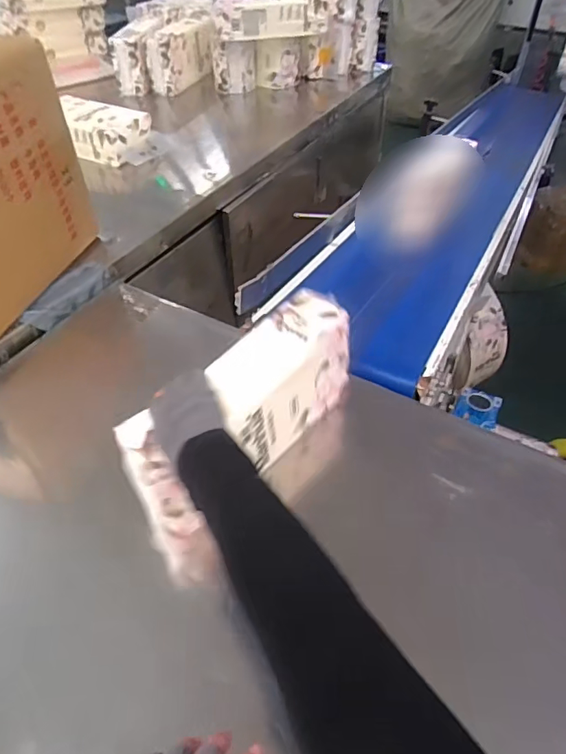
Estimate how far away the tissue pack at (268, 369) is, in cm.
69.1
